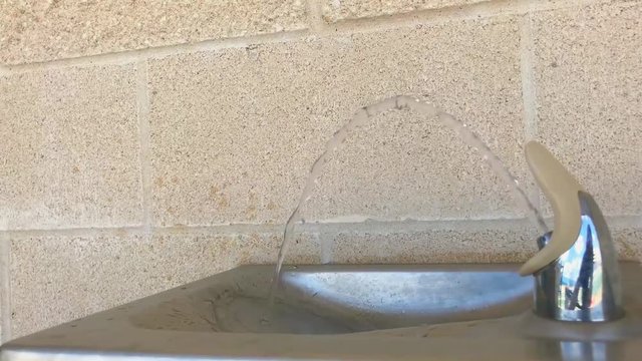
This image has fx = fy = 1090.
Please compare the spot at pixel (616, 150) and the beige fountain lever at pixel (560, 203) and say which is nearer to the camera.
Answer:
beige fountain lever at pixel (560, 203)
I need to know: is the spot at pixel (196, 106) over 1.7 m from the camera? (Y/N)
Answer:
N
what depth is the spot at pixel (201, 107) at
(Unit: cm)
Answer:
91.2
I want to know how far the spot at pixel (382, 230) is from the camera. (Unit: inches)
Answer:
33.9
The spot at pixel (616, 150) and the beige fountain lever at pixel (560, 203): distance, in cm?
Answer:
15.6
